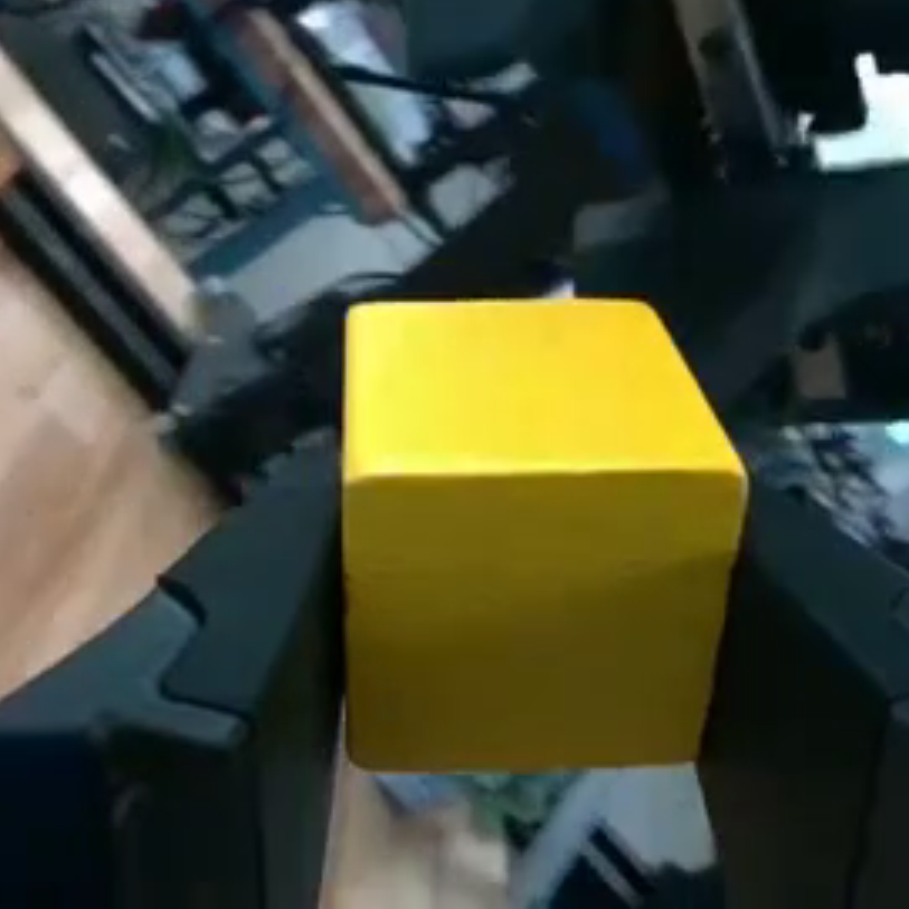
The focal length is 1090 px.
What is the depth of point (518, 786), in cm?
67.1
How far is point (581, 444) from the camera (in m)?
0.085
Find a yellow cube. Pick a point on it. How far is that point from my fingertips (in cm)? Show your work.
Where the fingertips would meet: pixel (510, 505), depth ≈ 11.0 cm
Yellow cube: pixel (528, 518), depth ≈ 8.3 cm
Ahead = object depth - fingertip depth = 8.3 - 11.0 = -2.7 cm
Right of the fingertips ≈ -0.1 cm
Down from the fingertips ≈ -0.4 cm
Straight-line distance = √(ahead² + right² + down²) = √((-2.7)² + (-0.1)² + (-0.4)²) = 2.7 cm
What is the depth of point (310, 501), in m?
0.091
